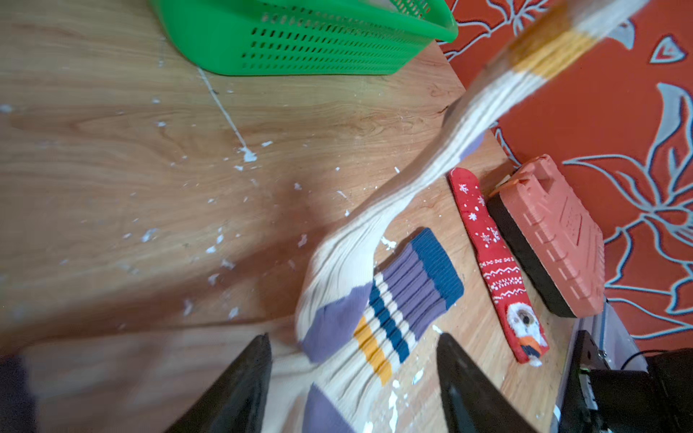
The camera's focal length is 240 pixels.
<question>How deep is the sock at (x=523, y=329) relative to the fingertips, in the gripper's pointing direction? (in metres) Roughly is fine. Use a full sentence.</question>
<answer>The approach-axis offset between the TCP and the sock at (x=523, y=329) is 0.12 m.</answer>
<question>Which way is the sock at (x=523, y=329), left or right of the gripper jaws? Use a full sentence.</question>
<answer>Relative to the end effector, the sock at (x=523, y=329) falls on the right.</answer>
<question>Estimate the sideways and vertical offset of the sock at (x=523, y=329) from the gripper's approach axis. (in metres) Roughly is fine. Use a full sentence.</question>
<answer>To line the gripper up with the sock at (x=523, y=329) in its own frame, it should move 0.19 m to the right and 0.15 m down.</answer>
